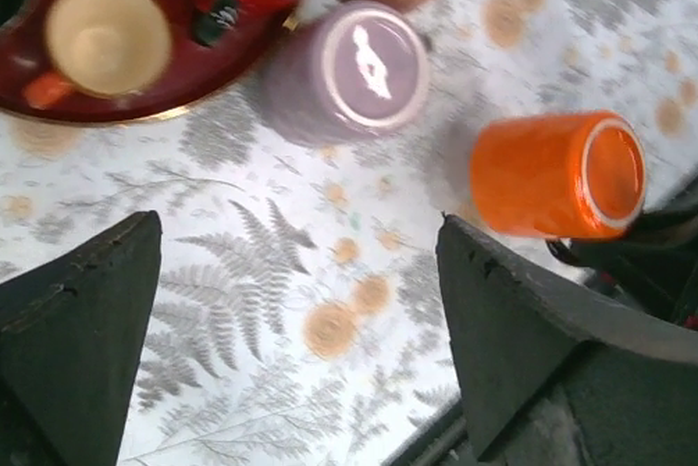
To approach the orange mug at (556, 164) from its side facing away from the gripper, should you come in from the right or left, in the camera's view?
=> right
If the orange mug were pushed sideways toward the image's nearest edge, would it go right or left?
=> right
